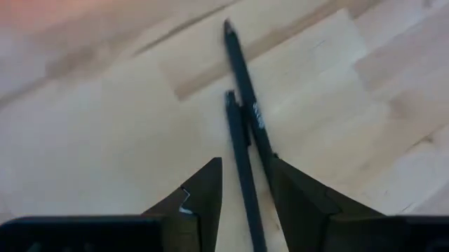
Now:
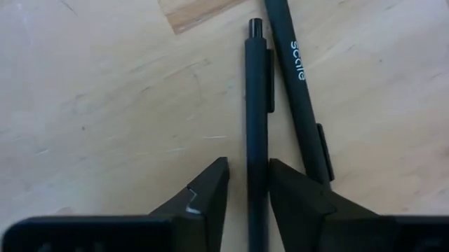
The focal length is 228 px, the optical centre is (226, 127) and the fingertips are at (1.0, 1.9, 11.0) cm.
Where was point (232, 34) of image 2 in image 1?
[216, 99]
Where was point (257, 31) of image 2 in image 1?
[231, 98]
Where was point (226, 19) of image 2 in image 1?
[211, 90]
